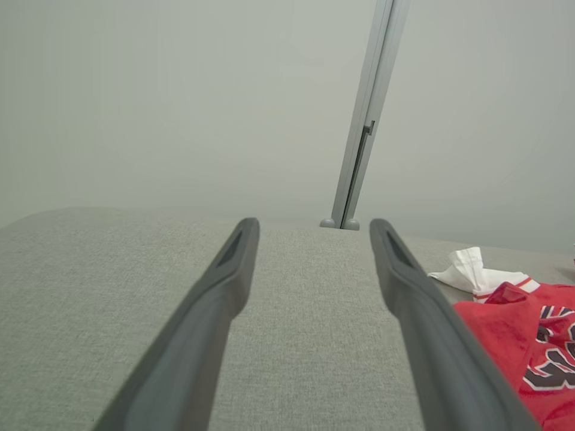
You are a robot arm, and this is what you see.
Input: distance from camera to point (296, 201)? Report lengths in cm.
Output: 78.4
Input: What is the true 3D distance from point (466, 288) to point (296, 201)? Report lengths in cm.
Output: 50.6
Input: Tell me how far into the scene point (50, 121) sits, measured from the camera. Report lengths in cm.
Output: 73.7
